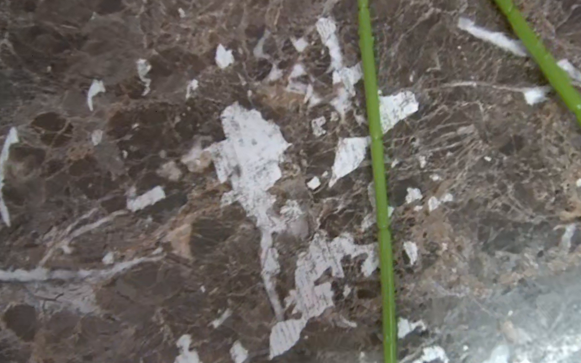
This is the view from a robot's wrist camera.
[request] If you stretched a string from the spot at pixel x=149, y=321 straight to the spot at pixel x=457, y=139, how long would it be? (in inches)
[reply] ~6.0 inches.
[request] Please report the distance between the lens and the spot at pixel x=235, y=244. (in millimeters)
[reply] ~165 millimeters.
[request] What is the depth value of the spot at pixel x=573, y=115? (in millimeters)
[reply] ~136 millimeters.
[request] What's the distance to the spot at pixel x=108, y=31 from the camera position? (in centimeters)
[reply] ~18.8 centimeters.
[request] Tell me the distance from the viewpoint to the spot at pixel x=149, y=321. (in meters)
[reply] ~0.172 meters.
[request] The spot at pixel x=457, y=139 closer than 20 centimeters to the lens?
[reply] Yes.
